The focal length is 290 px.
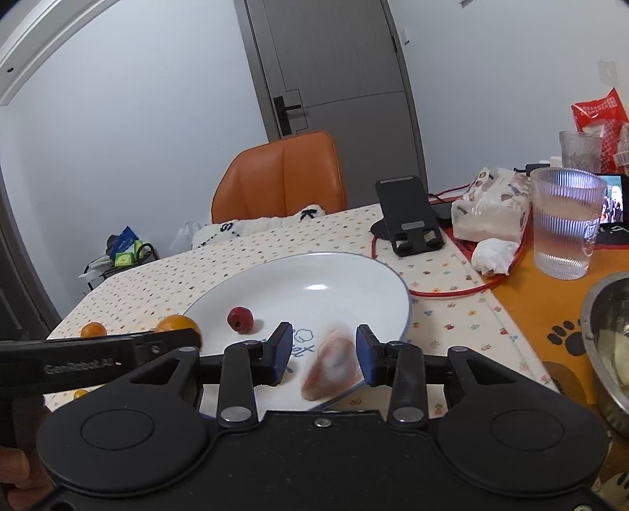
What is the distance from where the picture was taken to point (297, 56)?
1391 mm

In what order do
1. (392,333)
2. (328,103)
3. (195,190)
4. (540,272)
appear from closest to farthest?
(392,333) < (540,272) < (328,103) < (195,190)

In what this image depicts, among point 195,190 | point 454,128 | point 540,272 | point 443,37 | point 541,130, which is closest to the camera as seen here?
point 540,272

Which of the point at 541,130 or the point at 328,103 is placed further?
the point at 328,103

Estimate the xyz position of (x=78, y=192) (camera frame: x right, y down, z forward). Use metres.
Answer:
(-1.890, -0.523, 1.630)

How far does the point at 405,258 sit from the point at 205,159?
1.66 m

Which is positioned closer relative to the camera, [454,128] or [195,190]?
[454,128]

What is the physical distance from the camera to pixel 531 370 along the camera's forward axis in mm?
150

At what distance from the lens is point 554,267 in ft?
0.77

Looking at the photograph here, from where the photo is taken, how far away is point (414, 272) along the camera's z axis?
304mm

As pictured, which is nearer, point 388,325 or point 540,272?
point 388,325

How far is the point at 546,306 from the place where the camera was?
0.21 m

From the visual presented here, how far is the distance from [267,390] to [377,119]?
1.69 metres

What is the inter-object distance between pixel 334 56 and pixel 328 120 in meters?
0.41

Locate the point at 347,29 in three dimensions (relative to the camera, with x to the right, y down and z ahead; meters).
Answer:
(0.138, -1.342, 1.323)

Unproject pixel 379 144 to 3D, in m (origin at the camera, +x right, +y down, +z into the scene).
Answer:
(0.333, -0.685, 1.639)

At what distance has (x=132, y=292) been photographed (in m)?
0.45

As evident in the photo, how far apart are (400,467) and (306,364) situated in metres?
0.18

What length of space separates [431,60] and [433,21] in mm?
216

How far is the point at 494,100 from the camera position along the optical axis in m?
0.78

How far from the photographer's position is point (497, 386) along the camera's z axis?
0.06m

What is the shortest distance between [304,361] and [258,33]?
1.81 metres

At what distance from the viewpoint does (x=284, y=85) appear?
4.808 feet
